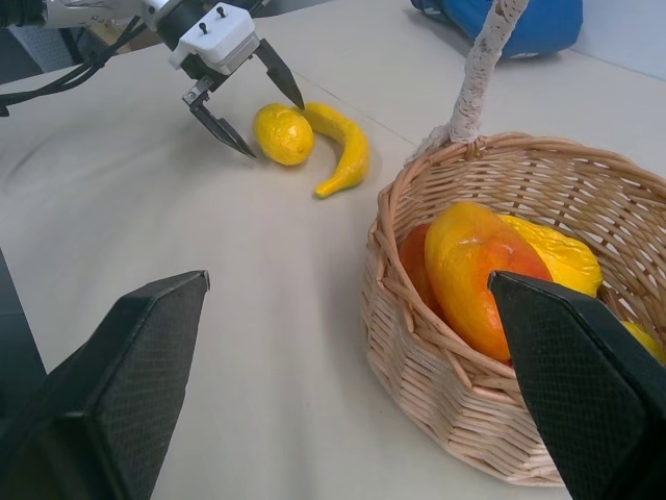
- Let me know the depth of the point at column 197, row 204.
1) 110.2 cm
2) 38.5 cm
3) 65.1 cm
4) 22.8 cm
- 2) 38.5 cm
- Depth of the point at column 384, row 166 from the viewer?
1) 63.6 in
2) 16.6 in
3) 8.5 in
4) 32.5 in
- 2) 16.6 in
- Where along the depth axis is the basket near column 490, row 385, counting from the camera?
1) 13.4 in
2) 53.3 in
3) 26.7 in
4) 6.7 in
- 4) 6.7 in
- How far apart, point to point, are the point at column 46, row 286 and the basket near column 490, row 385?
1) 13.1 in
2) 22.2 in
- 1) 13.1 in
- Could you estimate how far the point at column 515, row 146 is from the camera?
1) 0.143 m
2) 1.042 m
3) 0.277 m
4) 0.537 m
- 3) 0.277 m
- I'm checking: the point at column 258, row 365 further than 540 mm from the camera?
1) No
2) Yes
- 1) No
